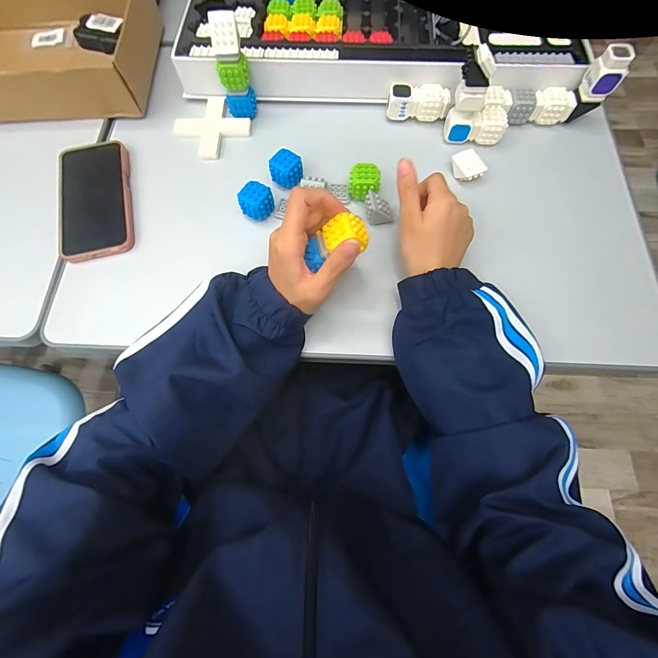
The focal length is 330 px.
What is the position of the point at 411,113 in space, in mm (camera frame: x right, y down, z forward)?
(111, -291, 441)

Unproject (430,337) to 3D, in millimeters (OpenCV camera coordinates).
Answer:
(97, 8, 313)

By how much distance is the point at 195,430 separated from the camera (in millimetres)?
314

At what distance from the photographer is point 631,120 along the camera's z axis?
1249 millimetres

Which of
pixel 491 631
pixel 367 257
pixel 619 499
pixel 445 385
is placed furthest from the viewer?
pixel 619 499

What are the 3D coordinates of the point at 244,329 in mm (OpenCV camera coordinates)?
(-82, 0, 320)

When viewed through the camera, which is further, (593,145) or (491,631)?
(593,145)

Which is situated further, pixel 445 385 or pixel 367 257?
pixel 367 257

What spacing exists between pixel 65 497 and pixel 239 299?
208mm

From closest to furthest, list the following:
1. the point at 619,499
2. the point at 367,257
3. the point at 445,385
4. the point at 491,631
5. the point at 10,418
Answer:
the point at 491,631 → the point at 445,385 → the point at 367,257 → the point at 10,418 → the point at 619,499

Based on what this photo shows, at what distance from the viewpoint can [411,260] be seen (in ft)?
1.093

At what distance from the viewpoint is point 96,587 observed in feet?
0.756

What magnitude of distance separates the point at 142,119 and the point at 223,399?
42.6 centimetres

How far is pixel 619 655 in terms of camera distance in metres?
0.180

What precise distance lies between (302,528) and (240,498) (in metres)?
0.081

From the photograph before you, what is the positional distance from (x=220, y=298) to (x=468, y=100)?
0.367 metres

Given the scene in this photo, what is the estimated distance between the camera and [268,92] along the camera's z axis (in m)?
0.456

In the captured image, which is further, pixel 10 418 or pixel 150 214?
pixel 10 418

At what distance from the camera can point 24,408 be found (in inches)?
27.94

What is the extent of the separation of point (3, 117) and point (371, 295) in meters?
0.583

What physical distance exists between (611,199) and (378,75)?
338 mm

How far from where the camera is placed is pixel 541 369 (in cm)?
32.1

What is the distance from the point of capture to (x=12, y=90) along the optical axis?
42.6 cm
